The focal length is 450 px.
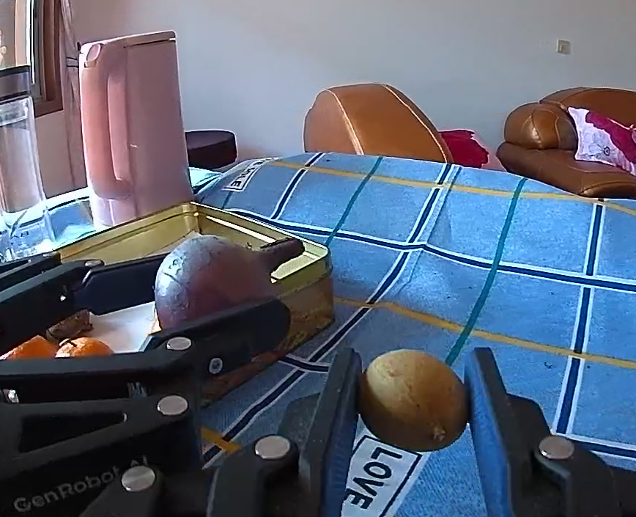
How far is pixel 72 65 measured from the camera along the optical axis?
6.560 feet

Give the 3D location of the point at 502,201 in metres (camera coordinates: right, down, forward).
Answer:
(0.164, -0.051, 0.377)

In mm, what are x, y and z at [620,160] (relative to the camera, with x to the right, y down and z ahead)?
(1539, -509, 1904)

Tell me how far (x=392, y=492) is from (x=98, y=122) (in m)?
0.405

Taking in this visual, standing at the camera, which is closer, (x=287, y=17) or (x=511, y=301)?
(x=511, y=301)

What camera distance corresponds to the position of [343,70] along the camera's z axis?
94.06 inches

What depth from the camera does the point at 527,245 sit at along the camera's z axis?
1.118ft

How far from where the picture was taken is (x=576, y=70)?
2.394 metres

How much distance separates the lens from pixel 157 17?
2188 mm

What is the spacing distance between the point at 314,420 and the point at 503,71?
2.819 metres

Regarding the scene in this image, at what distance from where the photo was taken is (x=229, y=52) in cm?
231.1

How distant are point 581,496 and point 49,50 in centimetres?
253.3

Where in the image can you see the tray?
(311, 255)

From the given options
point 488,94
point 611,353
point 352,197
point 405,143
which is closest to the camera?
point 611,353

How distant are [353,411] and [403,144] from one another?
1269 mm

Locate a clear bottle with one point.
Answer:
(9, 139)

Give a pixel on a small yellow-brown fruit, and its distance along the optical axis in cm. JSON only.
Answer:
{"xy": [412, 398], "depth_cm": 10.3}

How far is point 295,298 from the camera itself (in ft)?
0.933

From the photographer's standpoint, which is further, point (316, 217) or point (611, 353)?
point (316, 217)

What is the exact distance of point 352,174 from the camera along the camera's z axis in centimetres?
47.0
